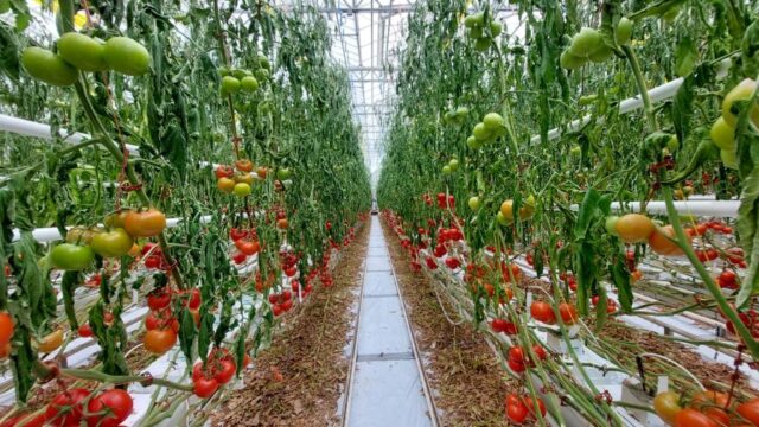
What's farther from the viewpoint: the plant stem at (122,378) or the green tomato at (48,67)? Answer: The plant stem
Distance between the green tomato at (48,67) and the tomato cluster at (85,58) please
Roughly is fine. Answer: 0.05 m
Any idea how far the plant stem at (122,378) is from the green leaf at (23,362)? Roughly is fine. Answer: 0.21 m
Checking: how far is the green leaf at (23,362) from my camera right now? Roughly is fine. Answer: 0.57 m
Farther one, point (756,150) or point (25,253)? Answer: Point (25,253)
